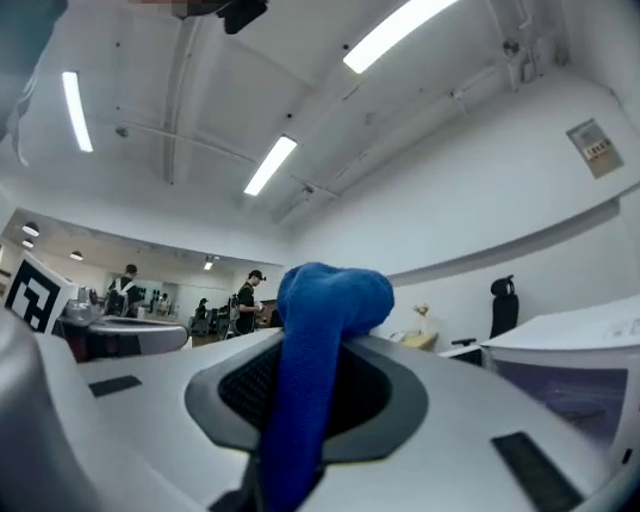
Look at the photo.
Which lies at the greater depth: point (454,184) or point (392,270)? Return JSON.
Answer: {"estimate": "point (392,270)"}
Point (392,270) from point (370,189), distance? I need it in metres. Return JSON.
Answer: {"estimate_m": 1.27}
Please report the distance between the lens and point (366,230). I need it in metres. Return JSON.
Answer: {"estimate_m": 2.61}
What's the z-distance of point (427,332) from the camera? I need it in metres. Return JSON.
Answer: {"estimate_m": 1.84}
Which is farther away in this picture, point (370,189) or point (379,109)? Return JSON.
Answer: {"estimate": "point (370,189)"}
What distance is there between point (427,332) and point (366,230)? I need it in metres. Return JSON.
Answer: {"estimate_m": 1.56}
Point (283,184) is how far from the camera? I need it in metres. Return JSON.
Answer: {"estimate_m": 3.17}
